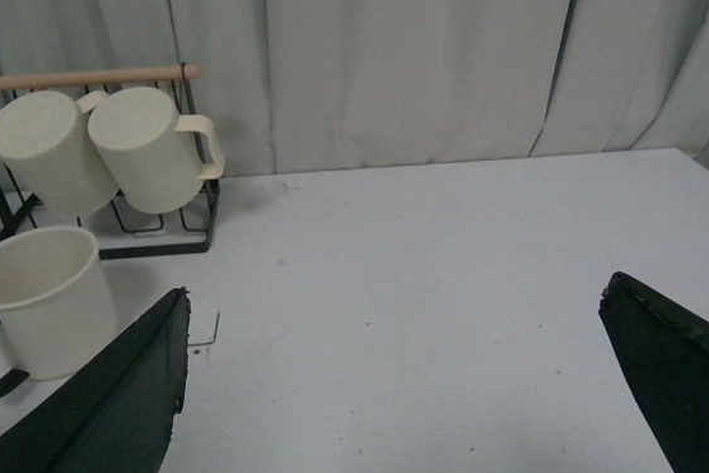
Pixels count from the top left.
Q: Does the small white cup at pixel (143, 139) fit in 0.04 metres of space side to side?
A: no
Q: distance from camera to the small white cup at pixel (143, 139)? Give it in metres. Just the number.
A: 0.426
